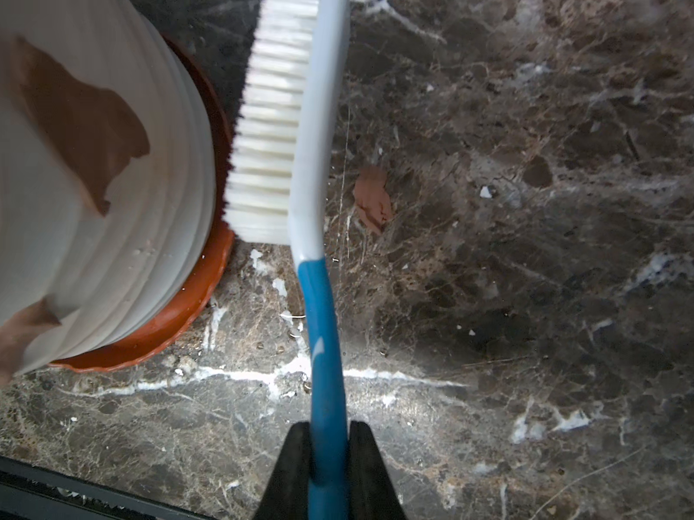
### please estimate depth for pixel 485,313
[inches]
7.1 inches.

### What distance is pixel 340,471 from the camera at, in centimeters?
7.2 centimeters.

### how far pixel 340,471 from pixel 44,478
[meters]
0.286 meters.

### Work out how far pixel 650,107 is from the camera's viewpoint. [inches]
6.8 inches.

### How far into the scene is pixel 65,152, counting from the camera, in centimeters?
8.5 centimeters.

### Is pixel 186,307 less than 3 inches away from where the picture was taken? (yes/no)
No.

